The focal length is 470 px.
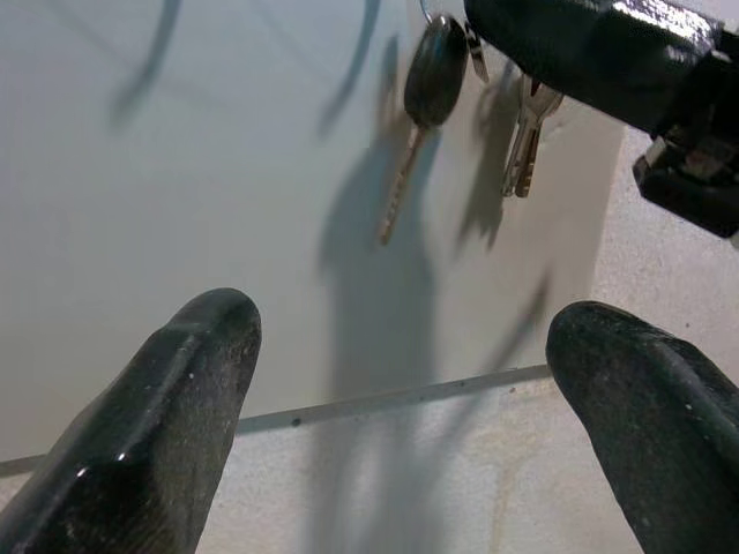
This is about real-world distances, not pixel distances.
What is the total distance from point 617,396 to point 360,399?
0.491ft

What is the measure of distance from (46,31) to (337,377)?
0.514ft

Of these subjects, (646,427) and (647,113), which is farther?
(647,113)

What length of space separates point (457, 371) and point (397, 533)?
9.9 centimetres

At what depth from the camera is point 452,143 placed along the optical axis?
191 mm

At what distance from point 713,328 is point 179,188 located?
0.335 metres

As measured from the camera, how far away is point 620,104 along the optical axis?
0.115 m

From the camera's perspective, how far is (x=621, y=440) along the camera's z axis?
0.254 feet

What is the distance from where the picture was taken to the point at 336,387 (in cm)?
20.7

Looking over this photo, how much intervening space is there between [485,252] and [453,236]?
2.0cm

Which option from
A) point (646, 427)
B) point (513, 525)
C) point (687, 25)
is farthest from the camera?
point (513, 525)

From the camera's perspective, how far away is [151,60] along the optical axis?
5.69 inches

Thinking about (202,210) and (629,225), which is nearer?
(202,210)

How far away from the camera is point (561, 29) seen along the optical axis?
0.357ft

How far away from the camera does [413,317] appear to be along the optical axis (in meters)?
0.211

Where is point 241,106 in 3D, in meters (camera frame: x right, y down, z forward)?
(-0.045, -0.058, 0.158)

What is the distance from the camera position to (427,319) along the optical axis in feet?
0.701

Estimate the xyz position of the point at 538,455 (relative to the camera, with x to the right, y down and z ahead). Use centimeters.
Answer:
(9.7, 10.7, 27.8)

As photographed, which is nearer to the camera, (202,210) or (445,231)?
(202,210)

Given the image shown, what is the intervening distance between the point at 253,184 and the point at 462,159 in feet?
0.283

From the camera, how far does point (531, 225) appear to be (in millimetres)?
220

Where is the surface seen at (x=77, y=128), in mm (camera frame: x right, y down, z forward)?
(-92, -46, 143)

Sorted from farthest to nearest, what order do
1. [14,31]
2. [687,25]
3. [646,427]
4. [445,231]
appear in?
1. [445,231]
2. [14,31]
3. [687,25]
4. [646,427]
